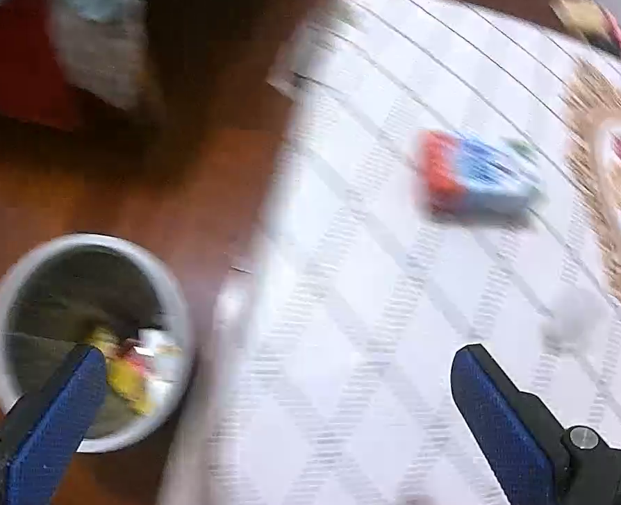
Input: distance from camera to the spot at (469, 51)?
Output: Close to 14.5 inches.
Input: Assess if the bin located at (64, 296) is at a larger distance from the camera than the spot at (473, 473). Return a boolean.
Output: True
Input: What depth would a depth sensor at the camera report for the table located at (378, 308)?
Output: I'd estimate 10.3 inches.
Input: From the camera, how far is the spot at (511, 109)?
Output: The spot at (511, 109) sits about 13.3 inches away.
